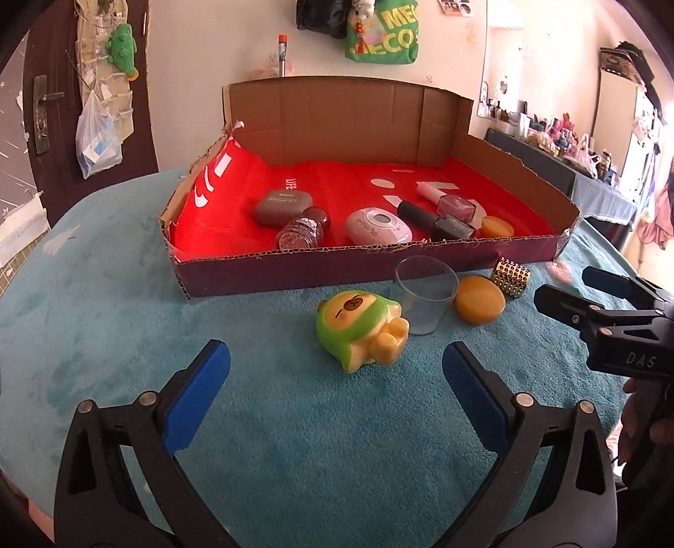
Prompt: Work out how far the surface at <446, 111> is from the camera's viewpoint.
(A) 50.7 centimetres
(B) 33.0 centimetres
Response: B

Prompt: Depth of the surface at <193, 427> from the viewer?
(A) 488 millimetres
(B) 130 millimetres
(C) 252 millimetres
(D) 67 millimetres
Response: D

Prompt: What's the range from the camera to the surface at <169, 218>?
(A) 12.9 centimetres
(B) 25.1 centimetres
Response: A

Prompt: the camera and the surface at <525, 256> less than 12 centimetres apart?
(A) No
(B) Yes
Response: A

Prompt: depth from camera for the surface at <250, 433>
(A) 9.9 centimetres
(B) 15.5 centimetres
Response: A

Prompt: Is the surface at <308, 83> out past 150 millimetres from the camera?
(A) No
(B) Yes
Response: B

